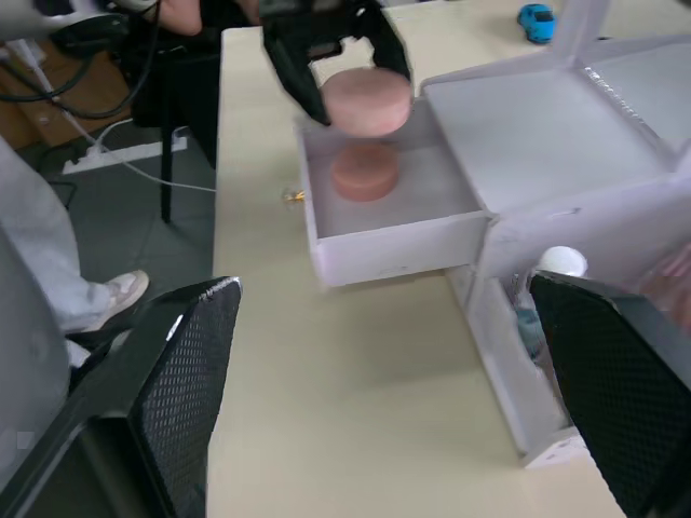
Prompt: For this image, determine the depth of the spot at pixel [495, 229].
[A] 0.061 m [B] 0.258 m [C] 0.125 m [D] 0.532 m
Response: [B]

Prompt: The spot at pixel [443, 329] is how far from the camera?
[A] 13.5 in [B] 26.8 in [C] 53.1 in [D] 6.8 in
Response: [A]

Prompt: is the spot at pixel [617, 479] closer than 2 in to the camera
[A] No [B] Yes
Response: [A]

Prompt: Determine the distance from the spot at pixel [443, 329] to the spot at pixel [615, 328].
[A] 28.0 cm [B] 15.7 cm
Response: [A]

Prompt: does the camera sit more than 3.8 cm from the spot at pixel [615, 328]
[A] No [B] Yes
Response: [B]

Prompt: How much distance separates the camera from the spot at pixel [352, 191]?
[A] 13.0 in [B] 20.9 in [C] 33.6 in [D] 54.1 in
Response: [A]

